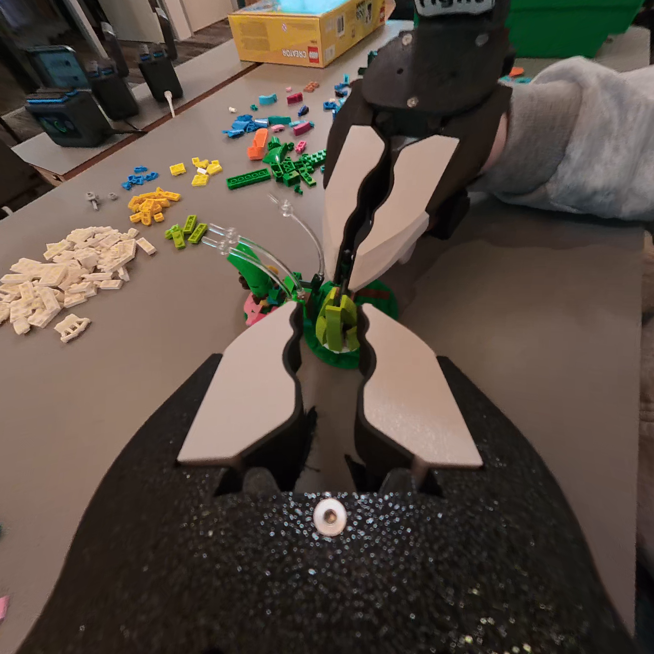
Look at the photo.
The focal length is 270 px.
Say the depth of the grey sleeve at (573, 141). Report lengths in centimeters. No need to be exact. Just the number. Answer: 18
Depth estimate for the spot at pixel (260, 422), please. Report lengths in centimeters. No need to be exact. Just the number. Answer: 7
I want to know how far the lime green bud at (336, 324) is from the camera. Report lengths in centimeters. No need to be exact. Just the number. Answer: 14
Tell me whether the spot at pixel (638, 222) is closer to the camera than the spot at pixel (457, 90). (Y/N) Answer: N
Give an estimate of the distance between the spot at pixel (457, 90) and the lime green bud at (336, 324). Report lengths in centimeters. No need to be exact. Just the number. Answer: 14
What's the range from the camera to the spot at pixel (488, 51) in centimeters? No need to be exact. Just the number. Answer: 14
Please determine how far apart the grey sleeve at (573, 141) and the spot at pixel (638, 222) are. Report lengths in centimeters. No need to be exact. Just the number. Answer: 11
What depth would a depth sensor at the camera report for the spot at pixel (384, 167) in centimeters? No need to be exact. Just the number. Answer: 16
